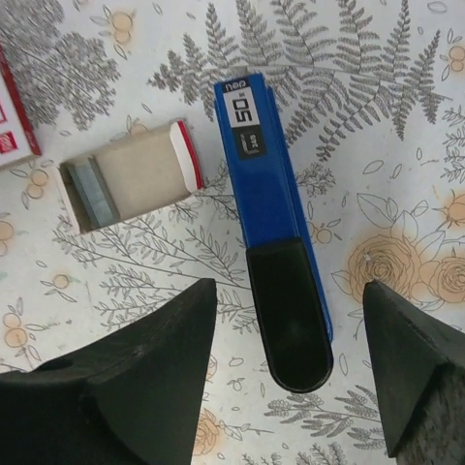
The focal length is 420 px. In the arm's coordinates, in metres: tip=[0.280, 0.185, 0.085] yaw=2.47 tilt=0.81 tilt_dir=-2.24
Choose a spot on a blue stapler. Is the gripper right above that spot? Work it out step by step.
Blue stapler: pixel (286, 285)
Where the gripper would land: (290, 278)
Offset right in the image ≈ -0.002 m
Offset up in the image ≈ -0.003 m
Image right, in the arm's axes = (cos(yaw), sin(yaw)) = (cos(2.47), sin(2.47)) = (-0.783, 0.622)
Image up, in the arm's axes = (-sin(yaw), cos(yaw)) = (-0.622, -0.783)
Move = offset right * image right + offset up * image up = -0.002 * (-0.783, 0.622) + (-0.003) * (-0.622, -0.783) = (0.003, 0.001) m
New position = tip + move = (0.280, 0.185) + (0.003, 0.001) = (0.283, 0.186) m
Length of the move = sqrt(0.003^2 + 0.001^2) = 0.003 m
Lined up (within 0.02 m)? 0.003 < 0.02, so yes
